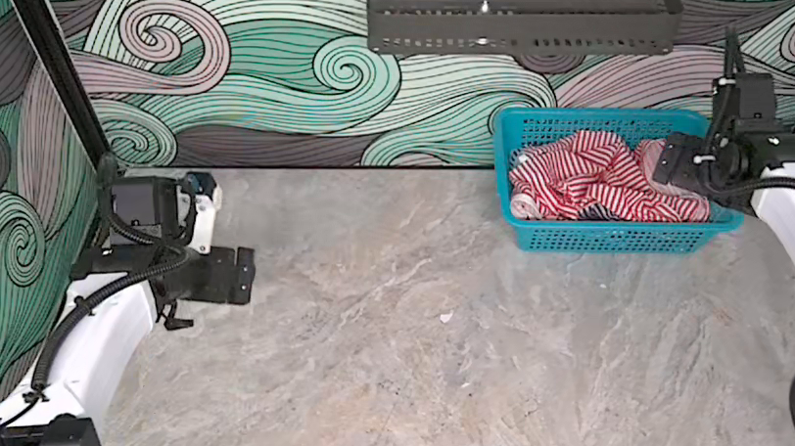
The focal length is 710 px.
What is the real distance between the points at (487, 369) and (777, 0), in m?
0.68
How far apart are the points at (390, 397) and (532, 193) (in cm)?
37.5
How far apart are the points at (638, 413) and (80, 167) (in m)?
0.96
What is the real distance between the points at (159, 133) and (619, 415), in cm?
86.6
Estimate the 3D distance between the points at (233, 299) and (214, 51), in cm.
46.4
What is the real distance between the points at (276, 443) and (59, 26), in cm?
69.2
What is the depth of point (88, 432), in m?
0.45
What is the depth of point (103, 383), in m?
0.52
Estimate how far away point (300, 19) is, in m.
1.05
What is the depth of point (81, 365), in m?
0.51
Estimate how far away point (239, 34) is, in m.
1.07
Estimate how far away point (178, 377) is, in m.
0.98
